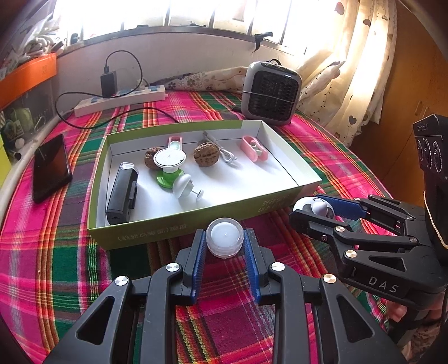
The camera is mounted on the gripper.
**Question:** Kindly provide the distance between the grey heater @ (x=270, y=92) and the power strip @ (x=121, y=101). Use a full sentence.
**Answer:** The actual distance between the grey heater @ (x=270, y=92) and the power strip @ (x=121, y=101) is close to 34.7 cm.

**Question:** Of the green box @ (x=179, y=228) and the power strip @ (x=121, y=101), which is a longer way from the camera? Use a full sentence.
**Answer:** From the camera's viewpoint, the farther of the green box @ (x=179, y=228) and the power strip @ (x=121, y=101) is the power strip.

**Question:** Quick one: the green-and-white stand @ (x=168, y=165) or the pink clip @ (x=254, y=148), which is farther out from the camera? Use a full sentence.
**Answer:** Of the pink clip @ (x=254, y=148) and the green-and-white stand @ (x=168, y=165), the one farther from the camera is the pink clip.

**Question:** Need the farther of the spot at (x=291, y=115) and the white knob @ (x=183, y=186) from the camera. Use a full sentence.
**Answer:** Of the pair the spot at (x=291, y=115) and the white knob @ (x=183, y=186), the one farther out is the spot at (x=291, y=115).

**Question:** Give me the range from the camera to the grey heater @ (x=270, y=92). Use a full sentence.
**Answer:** The estimated depth of the grey heater @ (x=270, y=92) from the camera is 29.5 cm.

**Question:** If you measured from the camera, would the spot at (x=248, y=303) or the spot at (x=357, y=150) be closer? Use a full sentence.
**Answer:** Of the spot at (x=248, y=303) and the spot at (x=357, y=150), the lower depth value goes to the spot at (x=248, y=303).

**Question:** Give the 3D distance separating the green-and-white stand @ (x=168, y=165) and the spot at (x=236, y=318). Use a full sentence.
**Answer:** A straight line from the green-and-white stand @ (x=168, y=165) to the spot at (x=236, y=318) would be 14.8 cm long.

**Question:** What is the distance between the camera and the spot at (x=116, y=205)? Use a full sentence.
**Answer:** The spot at (x=116, y=205) is at a depth of 12.4 cm.

